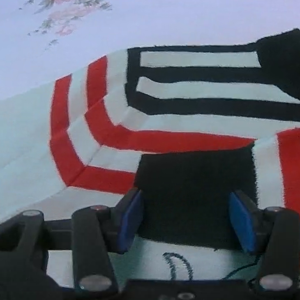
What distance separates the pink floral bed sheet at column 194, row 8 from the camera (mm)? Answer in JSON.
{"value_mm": 341}
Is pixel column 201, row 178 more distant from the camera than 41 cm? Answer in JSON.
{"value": false}
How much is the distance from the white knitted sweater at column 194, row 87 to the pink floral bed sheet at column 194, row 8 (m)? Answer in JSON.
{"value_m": 0.155}
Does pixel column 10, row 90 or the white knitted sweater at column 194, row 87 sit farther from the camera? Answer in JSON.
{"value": "pixel column 10, row 90"}
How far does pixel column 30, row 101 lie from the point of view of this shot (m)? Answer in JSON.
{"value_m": 0.294}
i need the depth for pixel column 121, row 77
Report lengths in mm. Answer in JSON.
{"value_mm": 271}
